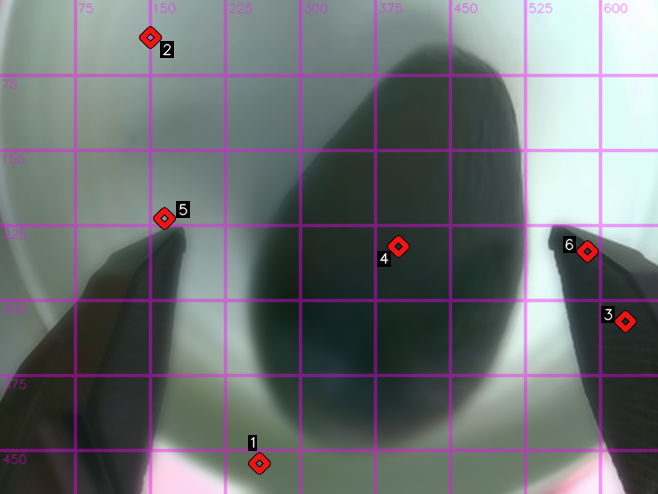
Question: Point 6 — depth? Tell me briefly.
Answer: Point 6 lies at roughly 11.0 cm from the camera.

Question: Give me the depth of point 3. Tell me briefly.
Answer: The camera sees point 3 at a depth of 9.6 cm.

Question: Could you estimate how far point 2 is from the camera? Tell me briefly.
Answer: Along the camera's viewing axis, point 2 is 15.2 cm out.

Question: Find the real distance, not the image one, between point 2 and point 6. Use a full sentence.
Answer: The direct distance between point 2 and point 6 works out to 11.2 cm.

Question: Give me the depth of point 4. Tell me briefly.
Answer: The camera's distance to point 4 comes out to 11.3 cm.

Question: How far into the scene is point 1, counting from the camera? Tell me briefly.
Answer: The depth of point 1 is 15.9 cm.

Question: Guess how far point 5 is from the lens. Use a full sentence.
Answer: The estimated depth of point 5 from the camera is 15.6 cm.

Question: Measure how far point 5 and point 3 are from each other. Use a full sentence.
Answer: Measured in 3D, the distance from point 5 to point 3 is 10.6 cm.

